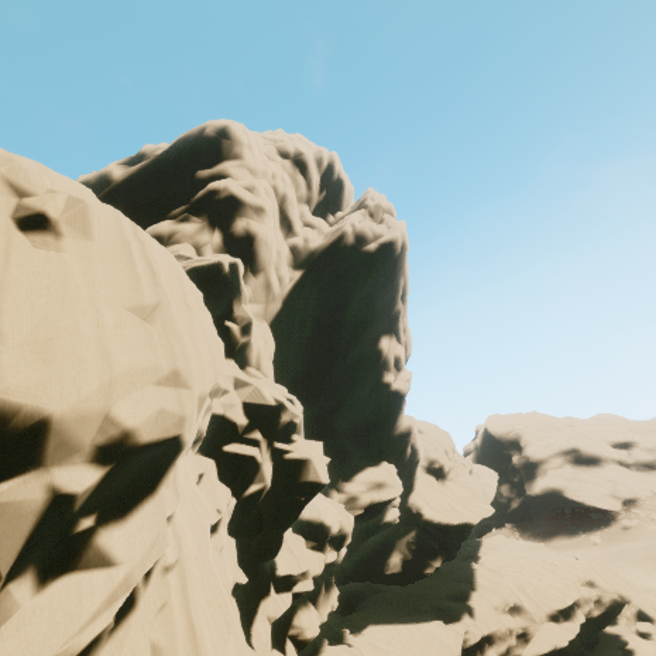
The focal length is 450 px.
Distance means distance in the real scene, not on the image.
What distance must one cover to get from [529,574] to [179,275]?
45.6 meters

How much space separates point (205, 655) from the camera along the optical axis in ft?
25.1

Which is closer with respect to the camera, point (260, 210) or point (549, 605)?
point (260, 210)

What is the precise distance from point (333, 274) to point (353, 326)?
15.5 feet

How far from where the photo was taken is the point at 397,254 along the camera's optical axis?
36735 mm

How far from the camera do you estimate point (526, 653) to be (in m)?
36.6

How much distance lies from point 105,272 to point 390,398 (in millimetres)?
32945

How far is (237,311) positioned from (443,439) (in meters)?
37.0

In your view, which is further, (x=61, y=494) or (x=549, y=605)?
(x=549, y=605)

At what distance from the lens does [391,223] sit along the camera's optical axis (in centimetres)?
3725

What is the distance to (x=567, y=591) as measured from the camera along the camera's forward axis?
40685 mm

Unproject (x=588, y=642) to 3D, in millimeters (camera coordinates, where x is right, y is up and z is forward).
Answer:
(22803, -27390, 43266)

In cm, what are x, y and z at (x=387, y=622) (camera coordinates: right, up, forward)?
(435, -2203, 3626)

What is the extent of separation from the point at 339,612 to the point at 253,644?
34468 millimetres

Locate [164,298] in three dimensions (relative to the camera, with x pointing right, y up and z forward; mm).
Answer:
(-3395, 638, 9157)

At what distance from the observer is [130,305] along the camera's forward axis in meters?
8.40

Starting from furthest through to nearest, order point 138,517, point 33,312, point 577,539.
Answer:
point 577,539 → point 138,517 → point 33,312

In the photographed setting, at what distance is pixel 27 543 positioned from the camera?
549cm

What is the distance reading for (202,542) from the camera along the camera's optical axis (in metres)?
9.71

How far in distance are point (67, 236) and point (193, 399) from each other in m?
4.31

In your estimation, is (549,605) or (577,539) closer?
(549,605)

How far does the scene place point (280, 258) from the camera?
28607 millimetres

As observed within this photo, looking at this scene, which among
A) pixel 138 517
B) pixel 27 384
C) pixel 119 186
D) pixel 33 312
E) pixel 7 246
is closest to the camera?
pixel 27 384
